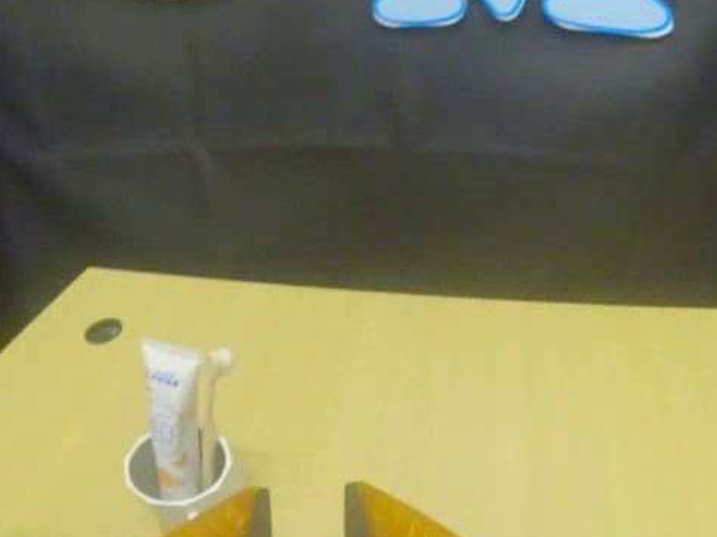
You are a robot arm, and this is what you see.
The estimated depth of the spot at (128, 358) from the camera is 505 millimetres.
The real-world distance between the cup near (169, 509) and the toothpaste near (169, 400) is approximately 104 millimetres.
Relative to the camera, the cup near (169, 509) sits at a depth of 277 millimetres.
A string stretched from the spot at (312, 53) to the spot at (487, 467) would measure 524 millimetres.
Seen from the camera, the spot at (15, 226) lies at a depth of 798 millimetres.
Taking depth into account, the spot at (309, 352) and the spot at (561, 313) are 298 millimetres apart.
Comparing the toothpaste near (169, 400) and the spot at (315, 300), the more distant object is the spot at (315, 300).
Straight-line distance, the spot at (128, 358) to the spot at (15, 226): 561 millimetres.
